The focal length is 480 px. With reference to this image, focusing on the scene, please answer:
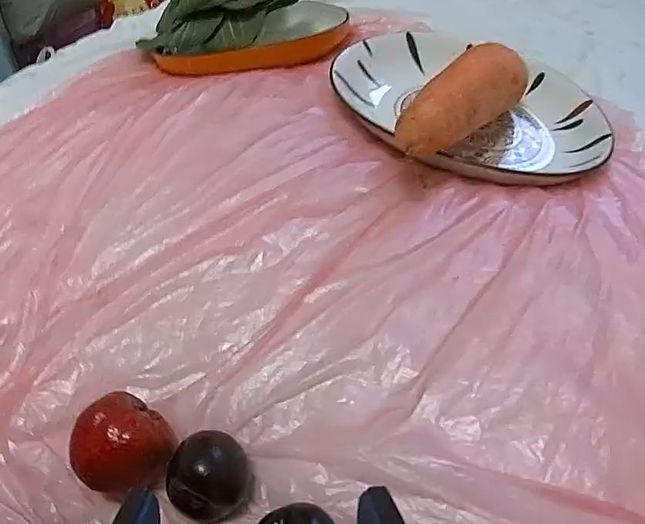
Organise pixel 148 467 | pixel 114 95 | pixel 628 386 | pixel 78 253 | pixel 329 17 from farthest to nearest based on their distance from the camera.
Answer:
pixel 329 17, pixel 114 95, pixel 78 253, pixel 628 386, pixel 148 467

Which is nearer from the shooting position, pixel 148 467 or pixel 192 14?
pixel 148 467

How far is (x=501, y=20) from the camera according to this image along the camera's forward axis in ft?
1.392

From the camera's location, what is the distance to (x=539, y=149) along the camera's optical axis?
27.0 centimetres

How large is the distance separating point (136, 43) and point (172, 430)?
0.375 m

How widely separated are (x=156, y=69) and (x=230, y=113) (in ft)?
0.480

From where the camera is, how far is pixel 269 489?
13.2 cm

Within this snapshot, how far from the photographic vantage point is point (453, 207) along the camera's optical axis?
0.223m

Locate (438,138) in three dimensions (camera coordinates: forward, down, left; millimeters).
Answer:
(228, -63, -58)

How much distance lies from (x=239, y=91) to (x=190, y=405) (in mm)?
209

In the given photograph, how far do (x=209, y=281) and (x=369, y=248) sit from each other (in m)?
0.068

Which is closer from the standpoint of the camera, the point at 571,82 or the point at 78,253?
the point at 78,253

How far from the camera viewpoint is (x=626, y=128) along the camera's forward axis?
28.4 centimetres

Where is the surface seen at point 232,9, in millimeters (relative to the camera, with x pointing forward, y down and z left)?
(349, -212, 64)

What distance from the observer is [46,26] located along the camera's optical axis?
1134mm

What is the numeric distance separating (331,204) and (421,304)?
0.221 feet

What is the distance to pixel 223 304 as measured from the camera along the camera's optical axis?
0.589 ft

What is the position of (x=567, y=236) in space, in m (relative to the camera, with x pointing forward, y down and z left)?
(0.209, -0.018, -0.117)

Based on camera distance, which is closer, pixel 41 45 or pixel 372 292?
pixel 372 292

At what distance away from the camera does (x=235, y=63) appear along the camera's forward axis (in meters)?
0.329

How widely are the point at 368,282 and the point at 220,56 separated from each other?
232 mm

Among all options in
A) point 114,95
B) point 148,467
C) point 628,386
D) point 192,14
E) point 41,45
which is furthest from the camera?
point 41,45

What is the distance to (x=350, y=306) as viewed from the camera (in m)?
0.180
